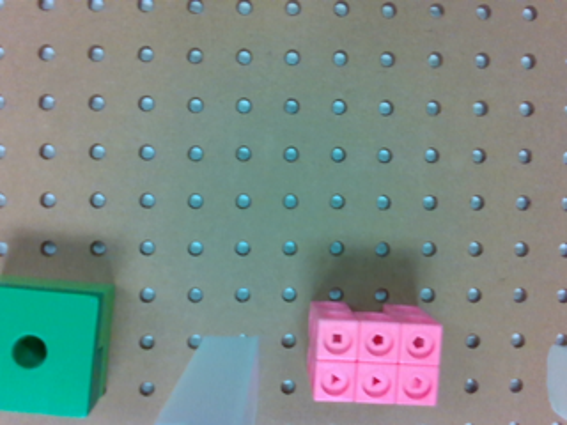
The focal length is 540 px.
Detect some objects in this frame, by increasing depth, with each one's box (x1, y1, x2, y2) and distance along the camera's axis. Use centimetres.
pink toy block: [310, 303, 360, 361], 25.8 cm
pink toy block: [354, 312, 400, 363], 26.0 cm
pink toy block: [312, 359, 356, 402], 26.0 cm
pink toy block: [392, 312, 443, 365], 26.1 cm
green block: [0, 276, 115, 418], 26.1 cm
pink toy block: [354, 363, 399, 404], 26.1 cm
pink toy block: [397, 365, 439, 406], 26.4 cm
pink toy block: [308, 301, 351, 336], 28.1 cm
pink toy block: [307, 347, 315, 384], 28.3 cm
pink toy block: [383, 305, 429, 317], 28.9 cm

